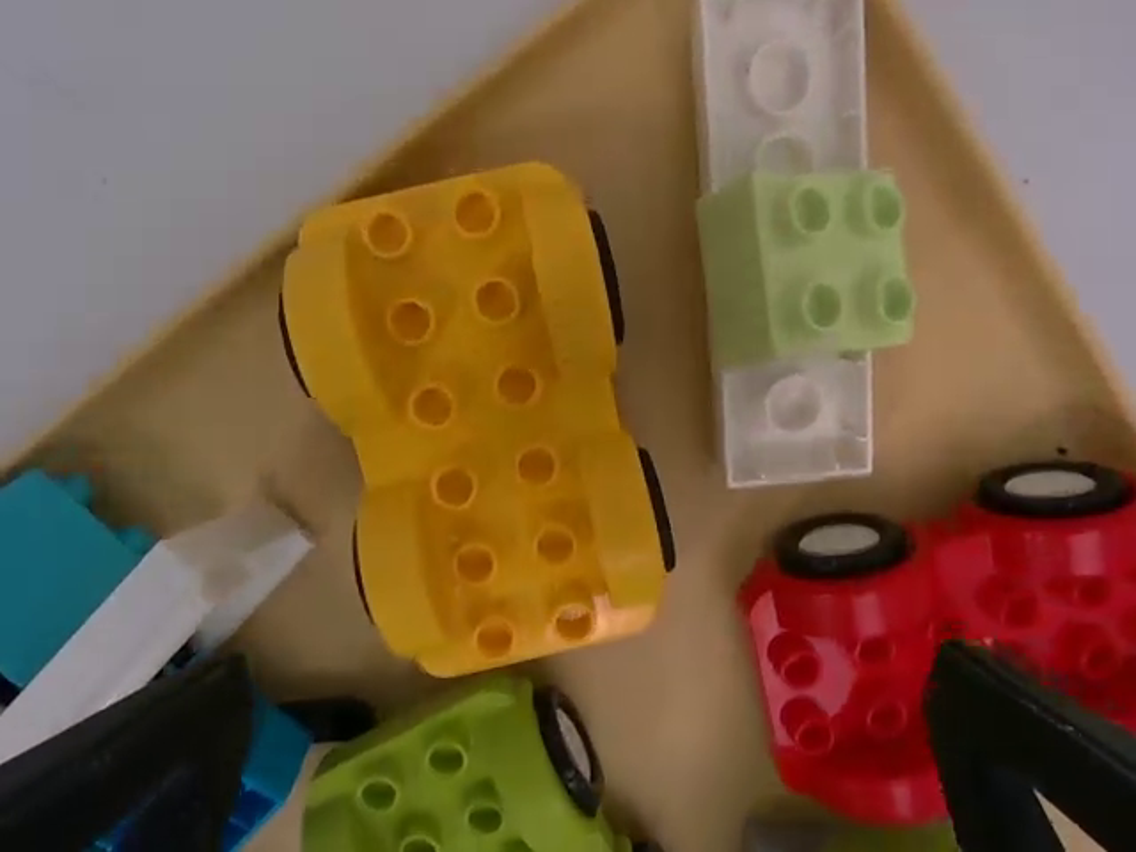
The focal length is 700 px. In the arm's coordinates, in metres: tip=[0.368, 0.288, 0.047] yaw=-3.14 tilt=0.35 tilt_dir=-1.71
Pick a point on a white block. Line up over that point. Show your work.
White block: pixel (203, 577)
Spot straight below the gripper: (575, 581)
Error right in the picture ≈ -0.067 m
Error up in the picture ≈ 0.006 m
Picture right, in the arm's axes = (cos(yaw), sin(yaw)) = (cos(-3.14), sin(-3.14)) = (-1.000, -0.002)
Picture up, in the arm's axes = (-sin(yaw), cos(yaw)) = (0.002, -1.000)
Move = error right × picture right + error up × picture up = -0.067 × (-1.000, -0.002) + 0.006 × (0.002, -1.000) = (0.067, -0.006) m
Target = tip + move = (0.368, 0.288) + (0.067, -0.006) = (0.435, 0.282) m
Distance to move = √(0.067² + (-0.006)²) = 0.067 m
Lined up before moving (within 0.02 m)? 0.067 ≥ 0.02, so no
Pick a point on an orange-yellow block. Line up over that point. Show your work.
Orange-yellow block: pixel (448, 311)
Spot straight below the gripper: (575, 581)
Error right in the picture ≈ -0.023 m
Error up in the picture ≈ 0.053 m
Picture right, in the arm's axes = (cos(yaw), sin(yaw)) = (cos(-3.14), sin(-3.14)) = (-1.000, -0.002)
Picture up, in the arm's axes = (-sin(yaw), cos(yaw)) = (0.002, -1.000)
Move = error right × picture right + error up × picture up = -0.023 × (-1.000, -0.002) + 0.053 × (0.002, -1.000) = (0.023, -0.053) m
Target = tip + move = (0.368, 0.288) + (0.023, -0.053) = (0.391, 0.235) m
Distance to move = √(0.023² + (-0.053)²) = 0.058 m
Lined up before moving (within 0.02 m)? 0.058 ≥ 0.02, so no
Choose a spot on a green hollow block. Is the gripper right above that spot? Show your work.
Green hollow block: pixel (803, 249)
Spot straight below the gripper: (575, 581)
Error right in the picture ≈ 0.043 m
Error up in the picture ≈ 0.064 m
Picture right, in the arm's axes = (cos(yaw), sin(yaw)) = (cos(-3.14), sin(-3.14)) = (-1.000, -0.002)
Picture up, in the arm's axes = (-sin(yaw), cos(yaw)) = (0.002, -1.000)
Move = error right × picture right + error up × picture up = 0.043 × (-1.000, -0.002) + 0.064 × (0.002, -1.000) = (-0.043, -0.064) m
Target = tip + move = (0.368, 0.288) + (-0.043, -0.064) = (0.325, 0.224) m
Distance to move = √((-0.043)² + (-0.064)²) = 0.077 m
Lined up (within 0.02 m)? 0.077 ≥ 0.02, so no
